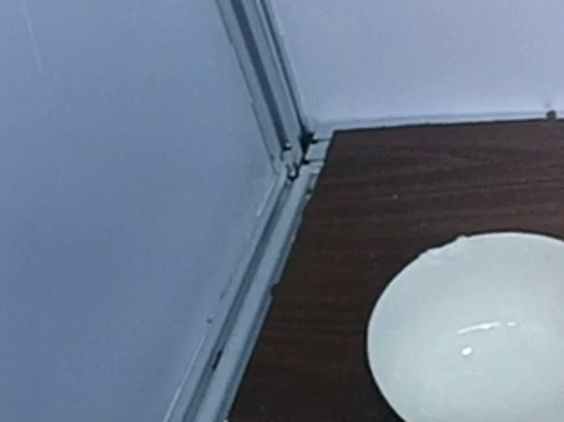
Question: How much distance separates the camera from pixel <76, 269>? Report lengths in inches. Use a full sentence.
Answer: The depth of pixel <76, 269> is 11.5 inches.

Question: Compared to pixel <137, 128>, how much farther from the lens is pixel <314, 222>? Report lengths in inches. Use a full sentence.
Answer: Along the viewing axis, pixel <314, 222> lies beyond pixel <137, 128> by 2.2 inches.

Question: Which is the more distant of pixel <63, 280> and pixel <417, 408>? Use a full sentence.
Answer: Comparing pixel <417, 408> and pixel <63, 280>, the more distant object is pixel <63, 280>.

Question: 20 inches — is pixel <325, 397> closer than that to the camera? Reply YES or NO.
Answer: YES

Question: Quick one: depth of pixel <433, 269>? Report lengths in inches. Use a full sentence.
Answer: Pixel <433, 269> lies at roughly 10.2 inches from the camera.

